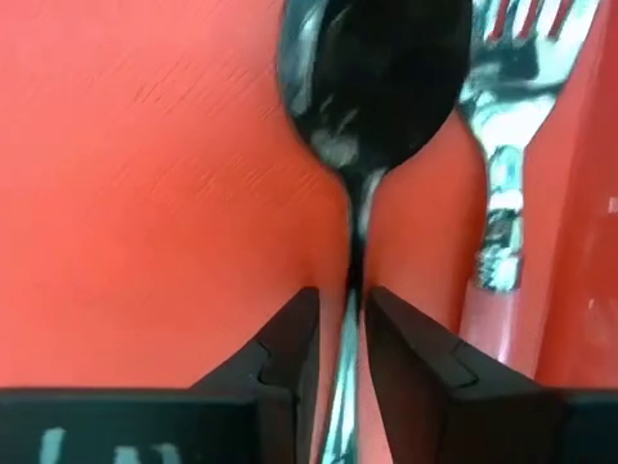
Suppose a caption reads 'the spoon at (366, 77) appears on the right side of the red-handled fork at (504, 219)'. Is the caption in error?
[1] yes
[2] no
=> [1] yes
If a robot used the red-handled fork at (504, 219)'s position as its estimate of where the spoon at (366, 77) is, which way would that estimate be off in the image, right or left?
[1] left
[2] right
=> [2] right
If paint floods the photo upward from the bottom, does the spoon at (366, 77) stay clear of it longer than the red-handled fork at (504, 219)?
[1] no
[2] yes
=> [2] yes
